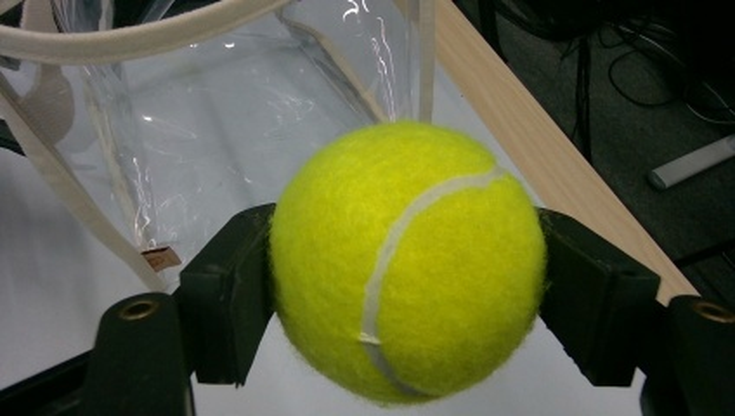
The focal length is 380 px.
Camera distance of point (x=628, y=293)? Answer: The depth is 6.8 cm.
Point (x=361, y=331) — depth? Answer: It's 7.1 cm away.
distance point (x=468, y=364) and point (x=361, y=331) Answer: Close to 2.2 cm.
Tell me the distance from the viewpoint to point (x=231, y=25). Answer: Somewhere near 14.3 cm.
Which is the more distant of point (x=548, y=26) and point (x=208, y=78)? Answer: That would be point (x=548, y=26).
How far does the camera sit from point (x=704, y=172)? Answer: The camera is 123.5 cm from point (x=704, y=172).
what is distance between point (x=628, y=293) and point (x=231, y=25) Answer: About 15.1 cm.
